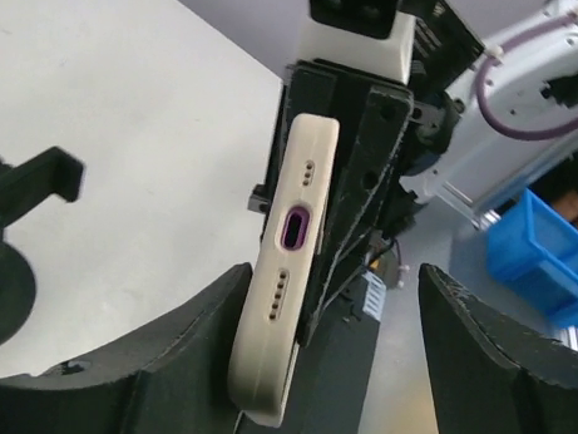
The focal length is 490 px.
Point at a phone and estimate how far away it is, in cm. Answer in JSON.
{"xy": [265, 346], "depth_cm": 9.9}
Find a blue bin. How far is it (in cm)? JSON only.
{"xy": [541, 256], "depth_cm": 84.7}
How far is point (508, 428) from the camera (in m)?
0.071
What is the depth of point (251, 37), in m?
0.879
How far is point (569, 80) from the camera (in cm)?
48.7
